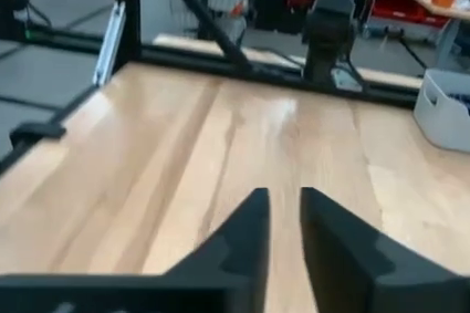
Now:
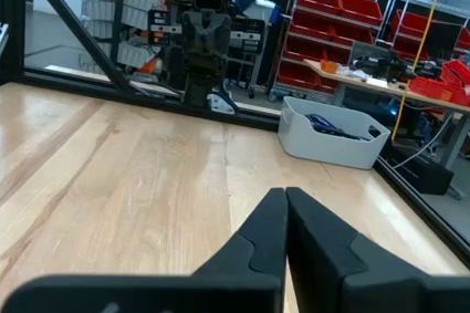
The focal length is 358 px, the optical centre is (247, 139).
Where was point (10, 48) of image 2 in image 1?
[128, 27]
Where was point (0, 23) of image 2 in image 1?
[117, 2]
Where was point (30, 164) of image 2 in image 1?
[171, 174]
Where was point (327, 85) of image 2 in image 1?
[433, 17]
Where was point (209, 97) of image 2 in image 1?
[333, 72]
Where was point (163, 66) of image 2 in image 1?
[249, 5]
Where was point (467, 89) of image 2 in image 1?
out of view
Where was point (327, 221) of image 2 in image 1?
on the gripper
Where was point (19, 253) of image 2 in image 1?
hidden
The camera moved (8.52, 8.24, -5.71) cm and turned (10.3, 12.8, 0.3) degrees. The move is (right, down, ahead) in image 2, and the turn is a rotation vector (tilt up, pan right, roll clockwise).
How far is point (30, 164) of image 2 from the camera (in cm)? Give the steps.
In image 1: (171, 174)
Lens distortion: small
With the camera's turn undone = (171, 174) rotated by (-10.3, -12.8, -0.3) degrees = (77, 247)
Disparity in y = 247 - 164 = 83 px
Pixels from centre = 247 - 139 = 108 px
Depth = (focal length · move down - pixels from centre · move ahead) / disparity = (358 · 8.24 - 108 · (-5.71)) / 83 = (2949.92 - (-616.68)) / 83 = 3566.6 / 83 = 43.0 cm
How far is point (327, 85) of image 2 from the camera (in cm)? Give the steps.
In image 1: (433, 17)
Lens distortion: small
With the camera's turn undone = (433, 17) rotated by (-10.3, -12.8, -0.3) degrees = (335, 92)
Disparity in x = 335 - 327 = 8 px, too small to triangulate
Estimated depth ≈ 406.6 cm
